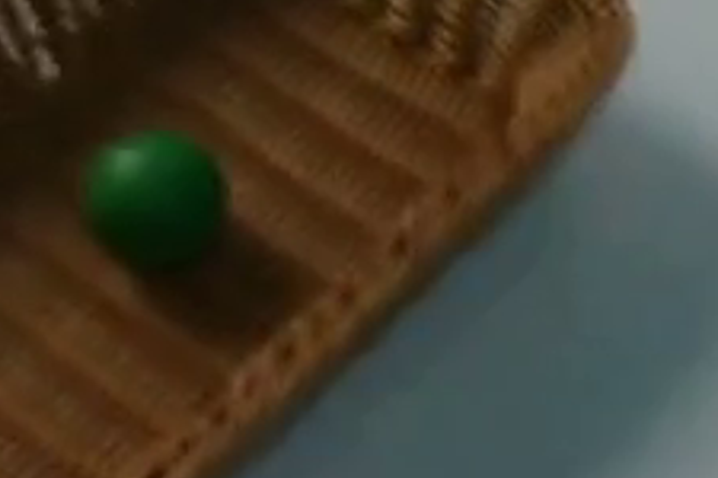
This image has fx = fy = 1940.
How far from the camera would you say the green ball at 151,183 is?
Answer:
23.6in
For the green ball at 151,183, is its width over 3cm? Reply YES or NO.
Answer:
YES
